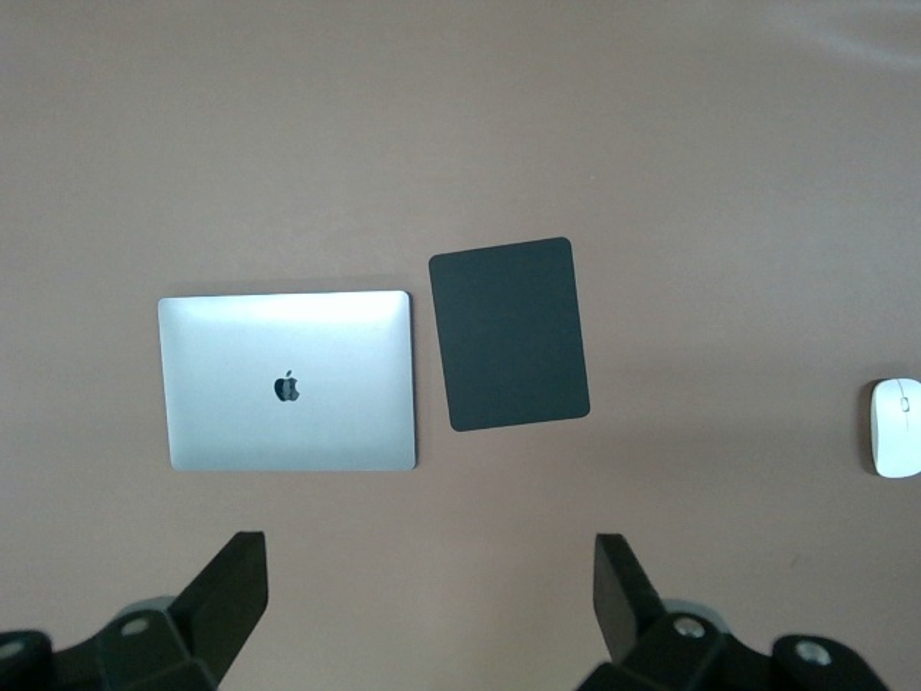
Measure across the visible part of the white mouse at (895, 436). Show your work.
True size ~ 11.1 cm
Edges: (895, 379), (895, 477)
Size in pixels = 477 - 379 = 98 px
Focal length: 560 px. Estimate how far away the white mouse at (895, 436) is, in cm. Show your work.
Depth = focal length * true size / size in pixels = 560 * 11.1 / 98 = 63.4 cm
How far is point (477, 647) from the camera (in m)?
0.688
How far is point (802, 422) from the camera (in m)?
0.638
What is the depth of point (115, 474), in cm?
69.6
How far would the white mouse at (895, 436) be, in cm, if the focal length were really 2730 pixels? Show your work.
Depth = focal length * true size / size in pixels = 2730 * 11.1 / 98 = 309.2 cm
